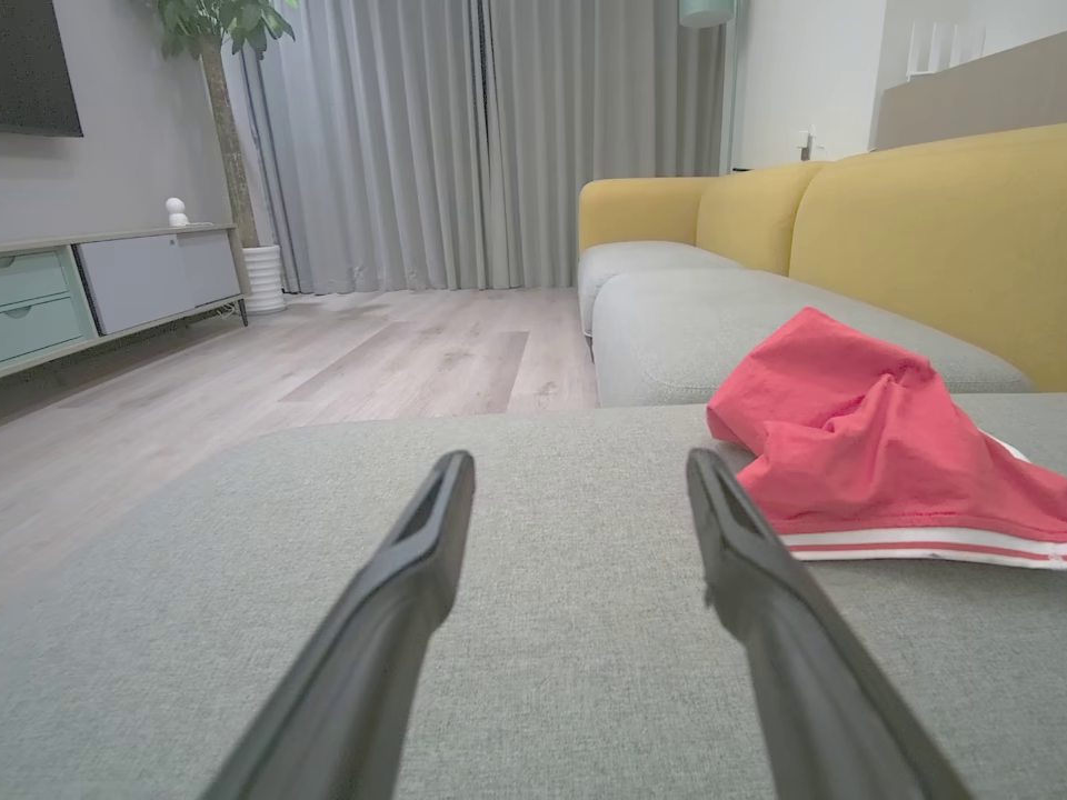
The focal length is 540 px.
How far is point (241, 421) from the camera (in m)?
1.532
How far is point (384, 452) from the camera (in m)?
0.429
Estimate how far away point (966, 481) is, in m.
0.256
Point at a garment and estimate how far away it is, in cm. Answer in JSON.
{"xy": [880, 481], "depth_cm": 26.9}
